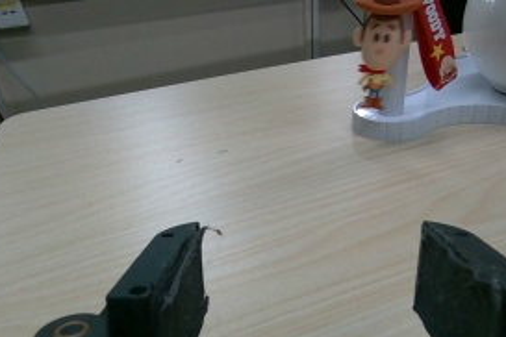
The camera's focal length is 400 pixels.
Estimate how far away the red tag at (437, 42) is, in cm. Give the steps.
Physical size ≈ 2.2 cm
Opposite edges: (418, 47), (451, 40)
Size in the image = √((451 − 418)² + (47 − 40)²) = 34 px
Depth = focal length × physical size ÷ size in the image = 400 × 2.2 ÷ 34 = 25.9 cm
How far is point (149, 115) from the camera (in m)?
0.38
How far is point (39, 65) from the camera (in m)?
1.37
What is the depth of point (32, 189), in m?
0.28
